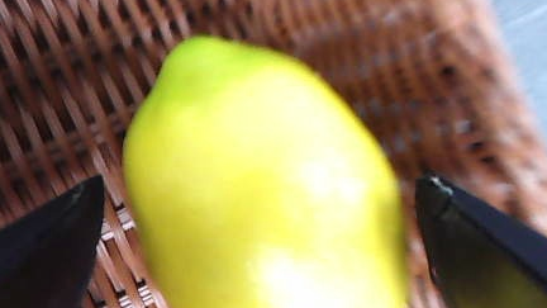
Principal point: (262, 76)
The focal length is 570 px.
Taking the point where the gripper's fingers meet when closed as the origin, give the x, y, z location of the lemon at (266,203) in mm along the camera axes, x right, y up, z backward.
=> 1, 3, 25
